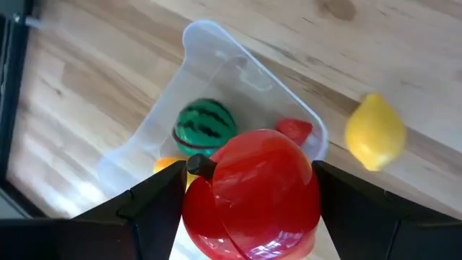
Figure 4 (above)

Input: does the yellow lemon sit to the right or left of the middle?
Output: Right.
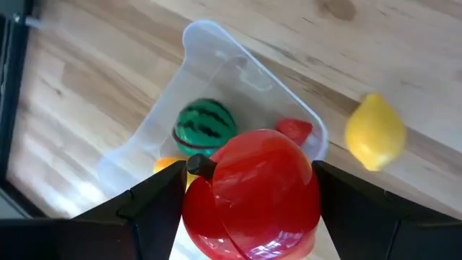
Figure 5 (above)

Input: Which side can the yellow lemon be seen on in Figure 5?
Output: Right.
